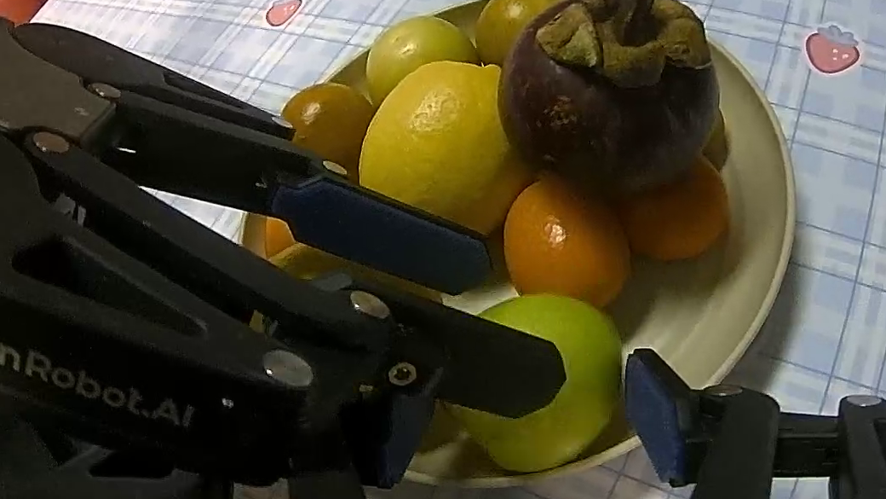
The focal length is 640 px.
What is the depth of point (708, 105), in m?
0.152
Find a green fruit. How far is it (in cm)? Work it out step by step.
Position in the image: (418, 41)
Edges: (366, 72), (462, 32)
Apparent size = √((462 - 366)² + (72 - 32)²) = 104 px
True size ≈ 3.8 cm
Distance from the camera = focal length · true size / apparent size = 640 · 3.8 / 104 = 23.4 cm
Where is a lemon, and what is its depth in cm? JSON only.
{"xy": [437, 153], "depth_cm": 17.8}
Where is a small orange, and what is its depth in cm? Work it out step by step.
Position in the image: (565, 240)
Edges: (504, 229), (629, 251)
Apparent size = √((629 - 504)² + (251 - 229)²) = 127 px
True size ≈ 3.5 cm
Distance from the camera = focal length · true size / apparent size = 640 · 3.5 / 127 = 17.6 cm
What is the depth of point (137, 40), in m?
0.357
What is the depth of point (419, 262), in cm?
15.2
